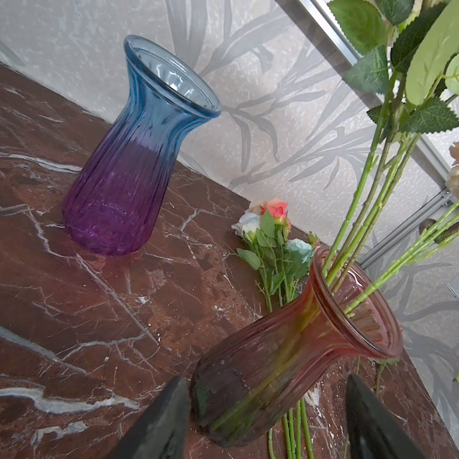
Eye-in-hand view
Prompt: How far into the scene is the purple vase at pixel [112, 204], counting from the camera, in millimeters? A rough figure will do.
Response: around 304 mm

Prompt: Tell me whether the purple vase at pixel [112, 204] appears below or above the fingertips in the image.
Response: above

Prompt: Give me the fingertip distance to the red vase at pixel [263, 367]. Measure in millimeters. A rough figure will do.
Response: around 167 mm

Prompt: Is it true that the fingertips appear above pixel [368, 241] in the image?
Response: no

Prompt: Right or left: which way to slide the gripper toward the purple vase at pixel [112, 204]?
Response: left

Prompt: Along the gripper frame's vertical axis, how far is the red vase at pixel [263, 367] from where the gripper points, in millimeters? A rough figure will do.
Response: 124 mm down

